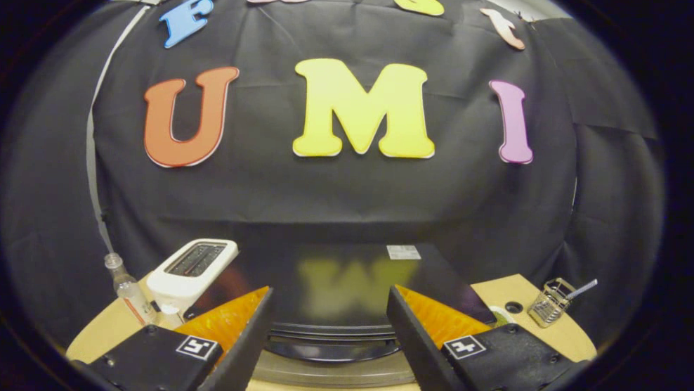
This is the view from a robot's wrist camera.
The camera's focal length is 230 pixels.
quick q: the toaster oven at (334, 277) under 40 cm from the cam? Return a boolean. True
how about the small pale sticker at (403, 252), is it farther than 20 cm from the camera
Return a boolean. True
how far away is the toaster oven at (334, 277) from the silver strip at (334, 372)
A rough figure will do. 17 cm.
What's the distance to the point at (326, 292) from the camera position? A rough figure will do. 23 cm.
